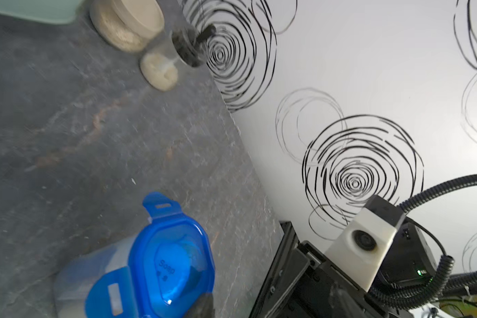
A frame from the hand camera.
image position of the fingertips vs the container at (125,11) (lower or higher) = lower
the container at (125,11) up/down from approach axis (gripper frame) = up 0.128 m
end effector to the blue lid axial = 0.071 m
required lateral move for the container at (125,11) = left
